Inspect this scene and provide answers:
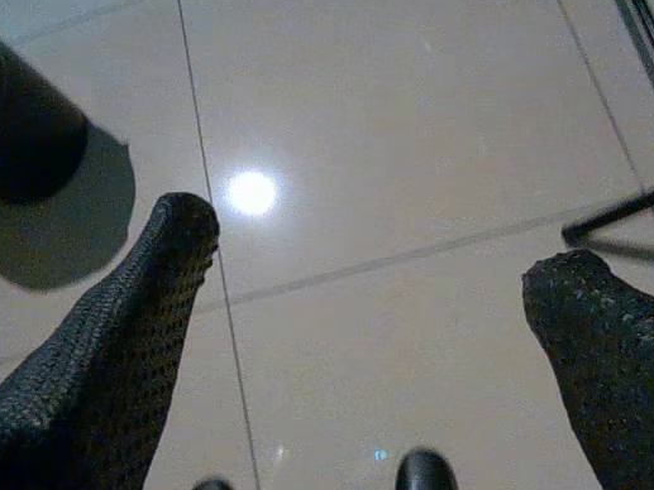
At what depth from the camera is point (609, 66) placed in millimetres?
711

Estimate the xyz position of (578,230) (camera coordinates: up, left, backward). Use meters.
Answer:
(0.018, -0.321, -0.642)

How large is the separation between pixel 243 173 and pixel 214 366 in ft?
0.95

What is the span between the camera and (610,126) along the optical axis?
2.261 ft

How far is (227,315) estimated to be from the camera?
730 millimetres

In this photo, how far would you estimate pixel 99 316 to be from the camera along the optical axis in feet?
0.23

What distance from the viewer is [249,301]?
0.73 metres

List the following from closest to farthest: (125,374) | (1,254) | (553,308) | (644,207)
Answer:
(125,374) → (553,308) → (644,207) → (1,254)

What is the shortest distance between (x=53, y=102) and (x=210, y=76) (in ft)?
0.80

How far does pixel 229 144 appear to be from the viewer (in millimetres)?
802

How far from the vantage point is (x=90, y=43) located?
0.89m

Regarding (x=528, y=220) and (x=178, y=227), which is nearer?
(x=178, y=227)

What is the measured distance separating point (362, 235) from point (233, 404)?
291mm

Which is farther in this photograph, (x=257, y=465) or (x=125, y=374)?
(x=257, y=465)

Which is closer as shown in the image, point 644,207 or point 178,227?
point 178,227

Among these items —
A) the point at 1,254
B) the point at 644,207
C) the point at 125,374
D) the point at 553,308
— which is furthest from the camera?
the point at 1,254

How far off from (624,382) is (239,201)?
0.73 m

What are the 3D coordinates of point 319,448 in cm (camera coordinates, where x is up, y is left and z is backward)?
(-26.1, 0.9, -65.8)

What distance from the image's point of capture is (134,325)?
7.0cm

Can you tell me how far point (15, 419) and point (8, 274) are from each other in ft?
2.95

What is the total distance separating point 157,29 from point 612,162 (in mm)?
754

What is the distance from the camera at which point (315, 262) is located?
2.377 ft

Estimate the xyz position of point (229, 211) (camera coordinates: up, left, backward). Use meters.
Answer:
(0.051, 0.146, -0.772)
